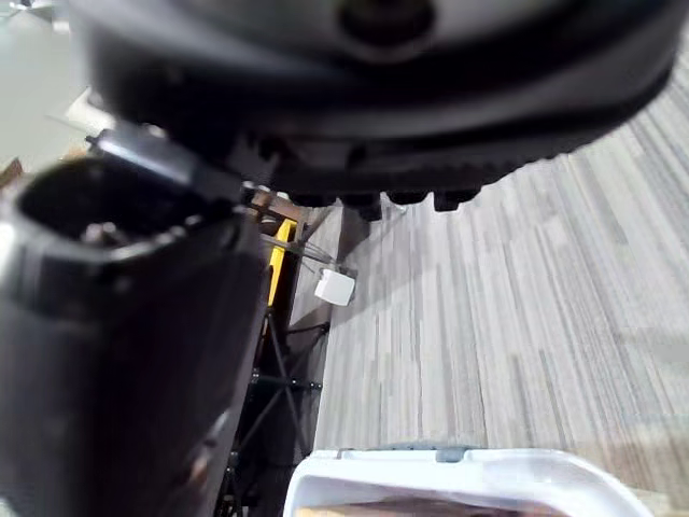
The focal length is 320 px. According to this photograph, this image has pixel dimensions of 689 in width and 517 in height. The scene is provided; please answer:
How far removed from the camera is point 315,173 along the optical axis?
0.204 feet

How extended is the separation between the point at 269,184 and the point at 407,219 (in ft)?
4.298

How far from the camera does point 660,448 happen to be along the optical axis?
1.709 feet

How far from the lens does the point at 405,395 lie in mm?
1052

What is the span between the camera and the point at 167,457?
0.062 metres

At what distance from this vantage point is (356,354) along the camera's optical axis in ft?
4.439

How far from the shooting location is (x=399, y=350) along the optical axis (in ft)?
3.729

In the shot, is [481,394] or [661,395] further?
[481,394]

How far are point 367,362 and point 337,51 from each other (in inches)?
51.08

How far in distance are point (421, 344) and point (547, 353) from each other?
1.311 ft

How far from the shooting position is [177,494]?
6.6 cm

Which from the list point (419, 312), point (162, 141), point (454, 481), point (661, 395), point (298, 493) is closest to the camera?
point (162, 141)

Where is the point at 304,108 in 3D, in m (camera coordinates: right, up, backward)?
(-0.007, 0.023, -0.048)

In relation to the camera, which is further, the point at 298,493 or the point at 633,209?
the point at 633,209

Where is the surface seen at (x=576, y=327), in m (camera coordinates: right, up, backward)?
(0.482, -0.137, -0.691)

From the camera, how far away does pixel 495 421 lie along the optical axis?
0.777m

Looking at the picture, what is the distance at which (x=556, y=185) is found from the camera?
2.730 feet

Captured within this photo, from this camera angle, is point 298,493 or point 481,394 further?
point 481,394

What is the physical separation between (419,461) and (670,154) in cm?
81.1

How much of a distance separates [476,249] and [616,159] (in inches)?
15.36

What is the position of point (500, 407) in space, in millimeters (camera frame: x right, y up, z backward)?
(358, -345, -777)

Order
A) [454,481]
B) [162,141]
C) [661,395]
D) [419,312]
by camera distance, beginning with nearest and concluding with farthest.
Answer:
1. [162,141]
2. [454,481]
3. [661,395]
4. [419,312]

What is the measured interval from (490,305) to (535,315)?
0.425ft
